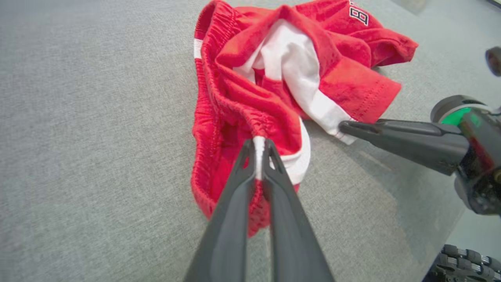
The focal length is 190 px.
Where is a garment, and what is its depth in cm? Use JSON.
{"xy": [286, 59], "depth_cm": 12.4}
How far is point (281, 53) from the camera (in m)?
0.120
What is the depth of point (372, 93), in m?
0.154
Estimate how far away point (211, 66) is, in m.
0.139
